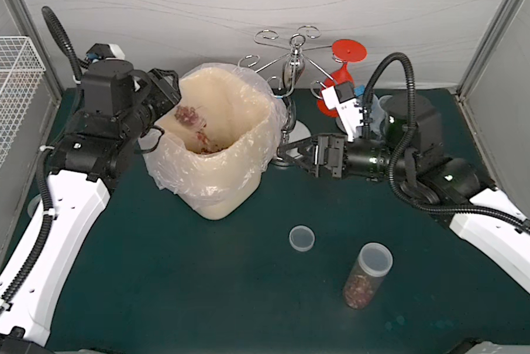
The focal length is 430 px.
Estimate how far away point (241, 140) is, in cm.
79.8
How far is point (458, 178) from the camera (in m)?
0.543
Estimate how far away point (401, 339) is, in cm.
83.1
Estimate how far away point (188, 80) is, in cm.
90.1
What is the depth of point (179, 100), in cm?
68.8
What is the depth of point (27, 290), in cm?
42.0
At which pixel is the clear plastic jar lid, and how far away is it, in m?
(301, 238), 0.947 m
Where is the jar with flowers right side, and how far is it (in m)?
(375, 259), 0.741 m
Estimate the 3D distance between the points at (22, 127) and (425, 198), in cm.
65.2
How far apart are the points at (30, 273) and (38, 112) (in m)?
0.419
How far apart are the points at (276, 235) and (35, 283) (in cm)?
59.2
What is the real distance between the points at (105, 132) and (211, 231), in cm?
47.6
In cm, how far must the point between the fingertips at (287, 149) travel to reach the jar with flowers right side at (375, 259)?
25.2
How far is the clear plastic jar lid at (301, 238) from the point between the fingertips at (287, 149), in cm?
32.8
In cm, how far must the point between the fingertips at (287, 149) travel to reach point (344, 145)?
10.7
